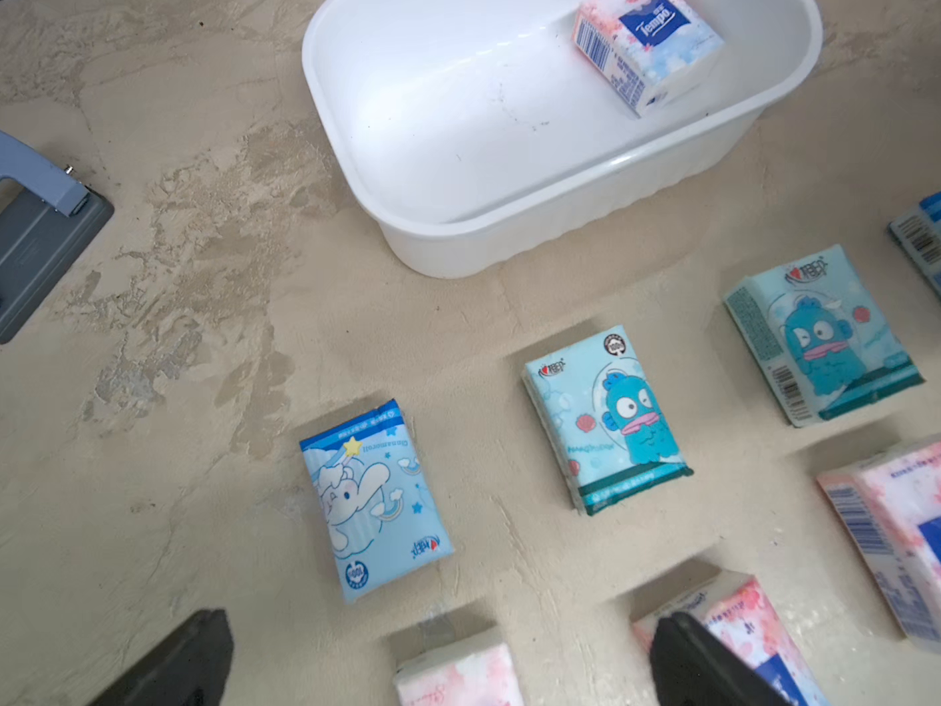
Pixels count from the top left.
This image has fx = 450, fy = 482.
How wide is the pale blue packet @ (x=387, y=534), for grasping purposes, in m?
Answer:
0.047 m
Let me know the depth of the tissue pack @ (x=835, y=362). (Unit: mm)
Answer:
205 mm
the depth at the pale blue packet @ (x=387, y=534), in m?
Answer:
0.197 m
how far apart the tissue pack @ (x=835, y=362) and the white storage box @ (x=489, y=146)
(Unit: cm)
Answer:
21.1 cm
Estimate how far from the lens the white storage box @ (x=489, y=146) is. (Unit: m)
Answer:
0.277 m
